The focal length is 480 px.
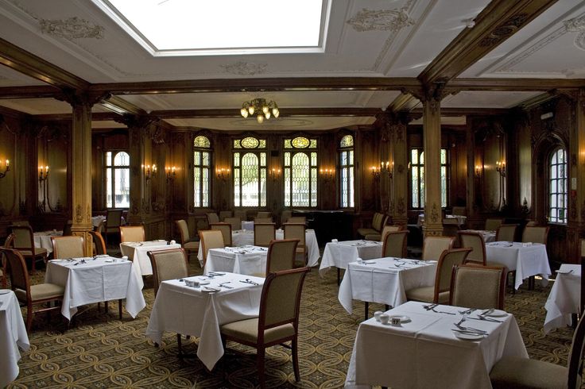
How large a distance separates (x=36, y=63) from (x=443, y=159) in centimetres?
1165

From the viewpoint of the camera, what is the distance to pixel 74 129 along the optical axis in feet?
28.4

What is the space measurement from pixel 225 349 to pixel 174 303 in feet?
2.29

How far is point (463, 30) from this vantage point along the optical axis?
595 cm

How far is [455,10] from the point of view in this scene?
17.4 ft

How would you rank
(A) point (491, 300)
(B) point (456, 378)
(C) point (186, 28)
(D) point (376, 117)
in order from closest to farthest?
1. (B) point (456, 378)
2. (A) point (491, 300)
3. (C) point (186, 28)
4. (D) point (376, 117)

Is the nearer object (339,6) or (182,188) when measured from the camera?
(339,6)

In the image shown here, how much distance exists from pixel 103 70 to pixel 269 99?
370 centimetres

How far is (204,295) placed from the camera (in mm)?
4133

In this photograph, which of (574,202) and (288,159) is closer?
(574,202)

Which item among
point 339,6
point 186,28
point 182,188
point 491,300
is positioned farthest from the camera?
point 182,188

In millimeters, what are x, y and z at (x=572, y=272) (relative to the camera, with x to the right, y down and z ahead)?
(3065, 856, 5199)

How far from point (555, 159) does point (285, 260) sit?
23.5 feet

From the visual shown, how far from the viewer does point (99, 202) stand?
14.9 meters

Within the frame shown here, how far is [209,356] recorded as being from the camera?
157 inches

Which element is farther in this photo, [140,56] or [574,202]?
[574,202]

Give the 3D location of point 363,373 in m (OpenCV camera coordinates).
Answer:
(0.47, 1.18, 3.12)

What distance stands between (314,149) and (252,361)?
11817 mm

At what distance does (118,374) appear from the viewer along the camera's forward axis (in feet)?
13.9

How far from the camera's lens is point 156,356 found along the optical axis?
4.68m

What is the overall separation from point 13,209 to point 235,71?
25.3ft

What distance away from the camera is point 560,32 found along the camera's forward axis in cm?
608

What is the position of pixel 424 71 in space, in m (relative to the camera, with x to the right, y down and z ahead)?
(2.19, -2.06, 7.91)
